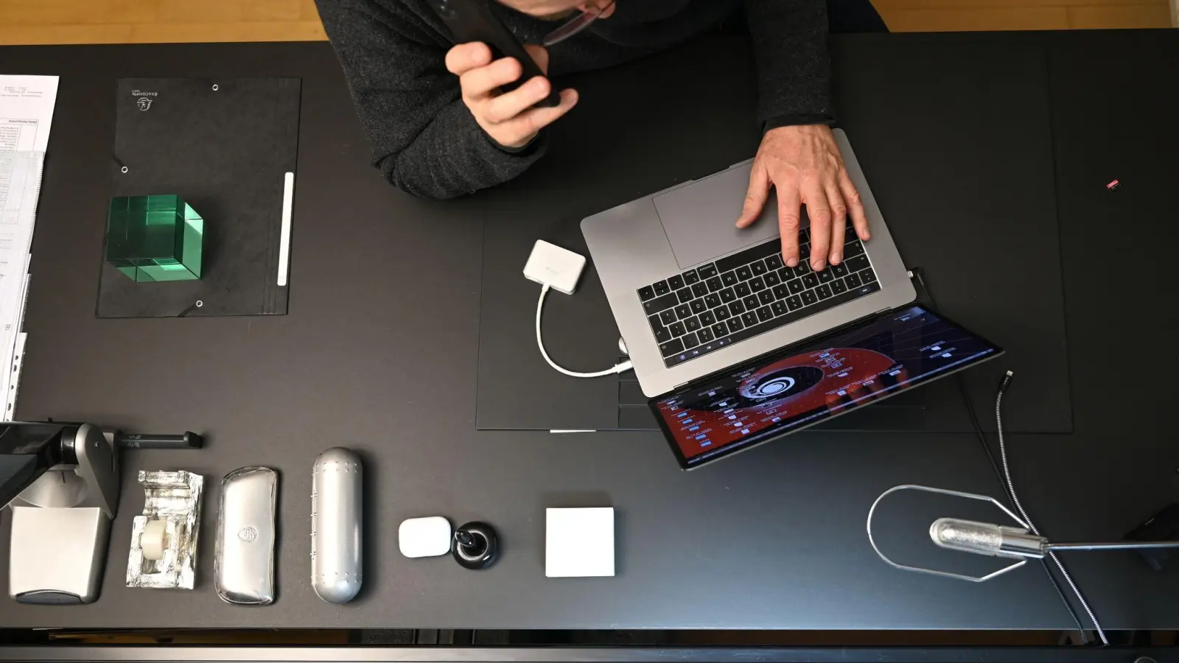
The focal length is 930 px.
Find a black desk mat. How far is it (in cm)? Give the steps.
Location: (905, 168)
Edge pixels: (486, 262), (1052, 191)
Size in pixels = sqrt((1052 - 486)**2 + (262 - 191)**2) = 570 px
Real size ~ 75.2 cm
Depth = focal length * real size / size in pixels = 930 * 75.2 / 570 = 122.7 cm
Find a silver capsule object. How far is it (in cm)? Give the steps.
Location: (336, 525)
Edge pixels: (336, 602), (337, 447)
Size in pixels = sqrt((337 - 336)**2 + (602 - 447)**2) = 155 px
Real size ~ 18.7 cm
Depth = focal length * real size / size in pixels = 930 * 18.7 / 155 = 112.2 cm
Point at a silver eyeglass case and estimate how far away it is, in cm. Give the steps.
Location: (247, 537)
Edge pixels: (243, 603), (250, 467)
Size in pixels = sqrt((250 - 243)**2 + (603 - 467)**2) = 136 px
Real size ~ 16.7 cm
Depth = focal length * real size / size in pixels = 930 * 16.7 / 136 = 114.2 cm
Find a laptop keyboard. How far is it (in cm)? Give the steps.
Location: (750, 296)
Edge pixels: (651, 322), (868, 263)
Size in pixels = sqrt((868 - 651)**2 + (322 - 263)**2) = 225 px
Real size ~ 27.9 cm
Depth = focal length * real size / size in pixels = 930 * 27.9 / 225 = 115.3 cm
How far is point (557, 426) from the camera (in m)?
1.170
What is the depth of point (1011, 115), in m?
1.240
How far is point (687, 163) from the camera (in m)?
1.242
